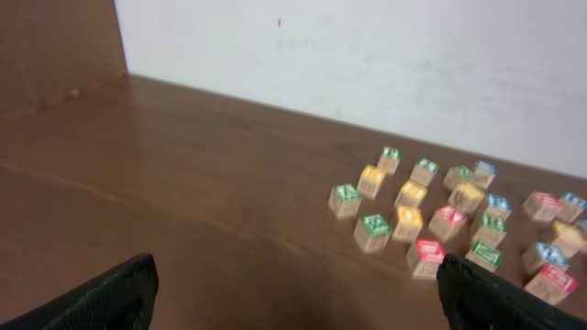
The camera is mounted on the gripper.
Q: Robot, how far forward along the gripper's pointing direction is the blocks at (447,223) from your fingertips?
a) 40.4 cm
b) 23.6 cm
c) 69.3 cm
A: b) 23.6 cm
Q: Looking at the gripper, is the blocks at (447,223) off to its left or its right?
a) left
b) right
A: b) right
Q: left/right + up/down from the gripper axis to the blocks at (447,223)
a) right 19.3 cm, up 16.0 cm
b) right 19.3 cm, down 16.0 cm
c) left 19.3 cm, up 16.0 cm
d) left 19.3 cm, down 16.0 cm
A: b) right 19.3 cm, down 16.0 cm
